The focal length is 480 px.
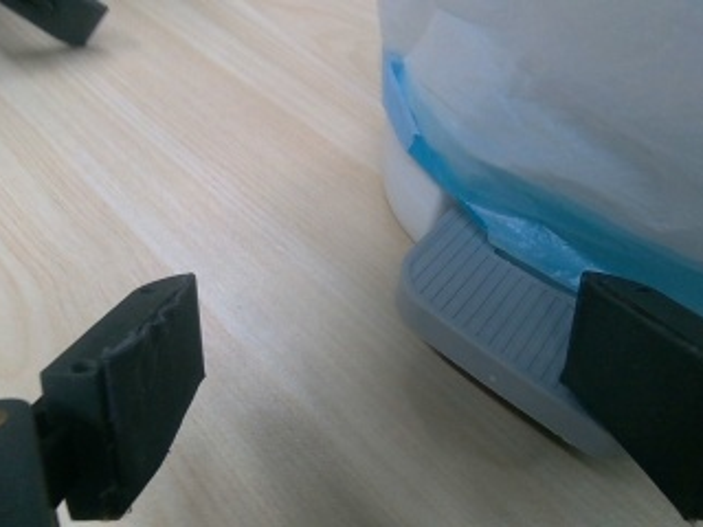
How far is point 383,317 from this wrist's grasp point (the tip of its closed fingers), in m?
0.034

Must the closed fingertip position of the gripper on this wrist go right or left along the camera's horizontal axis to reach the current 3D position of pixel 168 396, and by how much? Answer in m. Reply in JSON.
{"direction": "left", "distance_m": 0.035}

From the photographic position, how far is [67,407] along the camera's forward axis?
0.058 meters

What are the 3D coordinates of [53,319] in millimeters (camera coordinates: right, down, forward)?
(-85, 16, 133)

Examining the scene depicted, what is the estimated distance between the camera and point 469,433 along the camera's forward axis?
12.7 centimetres

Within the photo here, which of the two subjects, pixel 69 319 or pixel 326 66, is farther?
pixel 326 66

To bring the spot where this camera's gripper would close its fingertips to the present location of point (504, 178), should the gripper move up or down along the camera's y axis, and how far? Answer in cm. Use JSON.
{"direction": "up", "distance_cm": 2.7}

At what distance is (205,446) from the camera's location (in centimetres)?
11.8

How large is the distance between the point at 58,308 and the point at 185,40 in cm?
14.6

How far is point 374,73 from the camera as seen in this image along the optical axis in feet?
0.723

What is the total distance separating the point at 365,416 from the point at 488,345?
0.047 metres

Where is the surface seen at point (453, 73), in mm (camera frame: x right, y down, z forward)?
(22, -41, 103)

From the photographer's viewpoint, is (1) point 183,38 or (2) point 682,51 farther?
(1) point 183,38

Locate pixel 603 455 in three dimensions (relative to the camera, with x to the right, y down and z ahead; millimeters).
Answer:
(47, 36, 89)

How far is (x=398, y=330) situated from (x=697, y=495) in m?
0.084

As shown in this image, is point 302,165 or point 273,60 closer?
point 302,165

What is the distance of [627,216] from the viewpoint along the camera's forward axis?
3.44 inches

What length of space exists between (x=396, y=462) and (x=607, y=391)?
58 mm

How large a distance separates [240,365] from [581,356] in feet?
0.280

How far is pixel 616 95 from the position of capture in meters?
0.076

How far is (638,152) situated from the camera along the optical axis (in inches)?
3.06

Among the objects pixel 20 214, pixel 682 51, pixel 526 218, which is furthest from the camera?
pixel 20 214

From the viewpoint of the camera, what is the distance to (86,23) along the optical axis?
0.651 feet

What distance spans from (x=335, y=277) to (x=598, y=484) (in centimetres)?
9.1

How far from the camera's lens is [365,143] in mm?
192

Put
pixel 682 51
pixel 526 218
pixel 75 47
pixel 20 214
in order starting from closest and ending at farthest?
pixel 682 51 < pixel 526 218 < pixel 20 214 < pixel 75 47

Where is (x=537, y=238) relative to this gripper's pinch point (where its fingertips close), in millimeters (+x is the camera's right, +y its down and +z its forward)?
(38, -15, 1)
